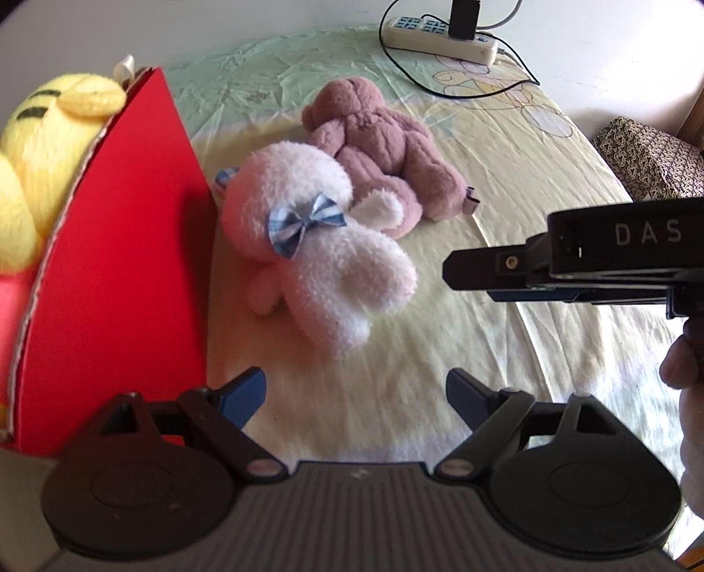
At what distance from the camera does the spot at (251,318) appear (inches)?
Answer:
7.6 in
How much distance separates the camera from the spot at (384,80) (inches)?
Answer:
12.8 in
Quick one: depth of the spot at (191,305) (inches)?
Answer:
6.8 in
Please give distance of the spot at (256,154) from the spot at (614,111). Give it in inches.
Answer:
38.4 in
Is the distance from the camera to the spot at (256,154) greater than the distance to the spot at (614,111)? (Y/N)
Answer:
N
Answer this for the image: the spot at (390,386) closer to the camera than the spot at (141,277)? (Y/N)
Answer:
N
